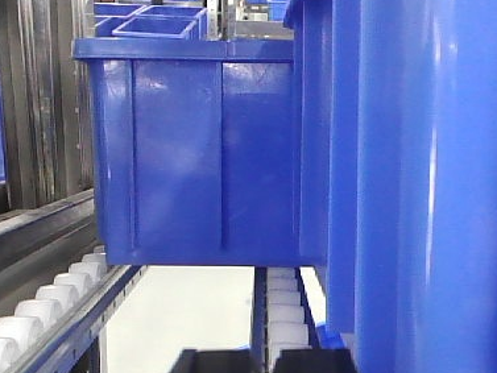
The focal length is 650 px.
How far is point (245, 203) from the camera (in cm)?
53.5
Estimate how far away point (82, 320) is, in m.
0.487
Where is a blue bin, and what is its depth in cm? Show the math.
Pixel: (197, 137)
Edge pixels: (183, 41), (199, 264)
Size in pixels = √((199 - 183)² + (264 - 41)²) = 224 px
Physical size ≈ 17.9 cm
Depth = focal length · physical size / size in pixels = 650 · 17.9 / 224 = 51.9 cm
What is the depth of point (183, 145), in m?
0.519
